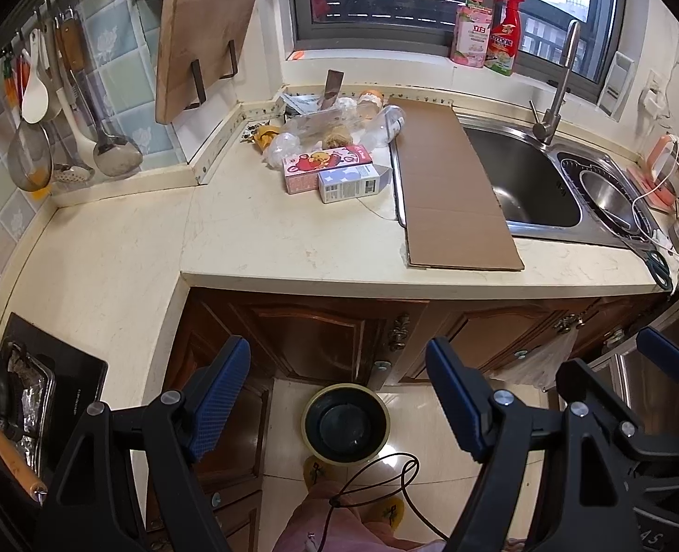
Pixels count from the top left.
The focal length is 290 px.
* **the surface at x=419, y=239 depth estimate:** 36.7 cm
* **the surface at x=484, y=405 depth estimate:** 7.6 cm
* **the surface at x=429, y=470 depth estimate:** 79.1 cm
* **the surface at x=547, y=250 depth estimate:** 36.2 cm
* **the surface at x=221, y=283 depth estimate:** 37.1 cm
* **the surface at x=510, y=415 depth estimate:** 6.9 cm
